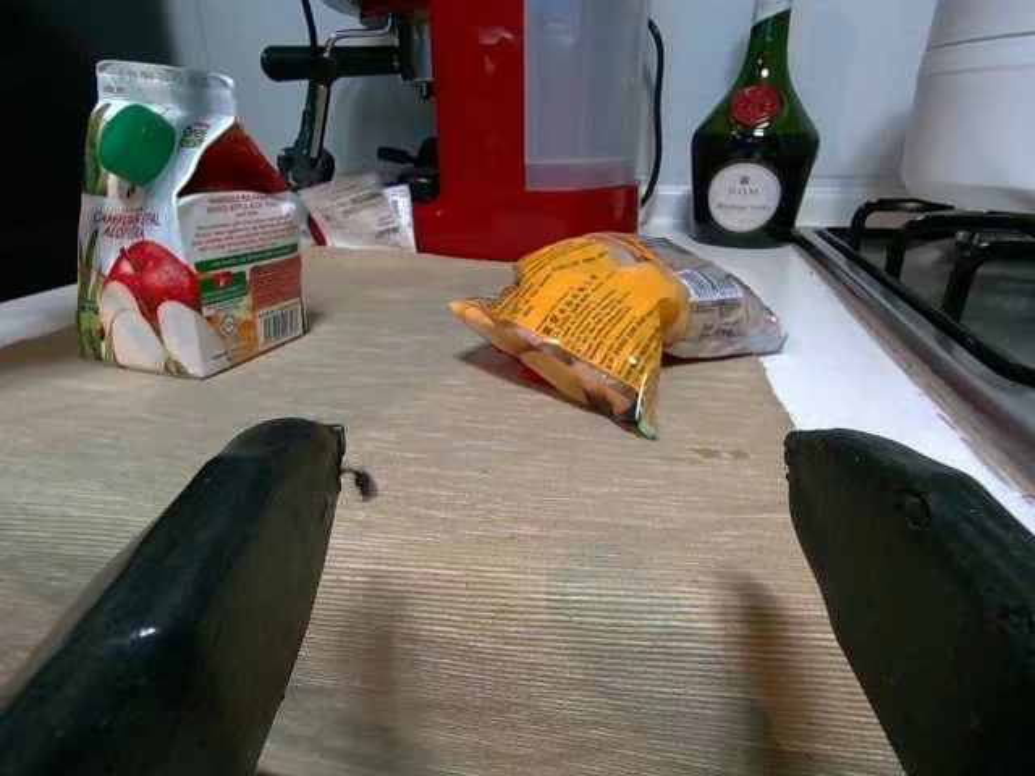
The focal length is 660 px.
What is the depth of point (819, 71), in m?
0.582
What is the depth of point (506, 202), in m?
0.469
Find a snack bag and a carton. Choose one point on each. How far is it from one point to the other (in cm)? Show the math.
Snack bag: pixel (600, 316), depth ≈ 22.9 cm
Carton: pixel (181, 225), depth ≈ 23.9 cm
Difference across the image ≈ 15.4 cm
Depth difference = 23.9 − 22.9 = 1.0 cm
Distance = √(difference across the image² + depth difference²) = √(15.4² + 1.0²) = 15.4 cm
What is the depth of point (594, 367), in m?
0.221
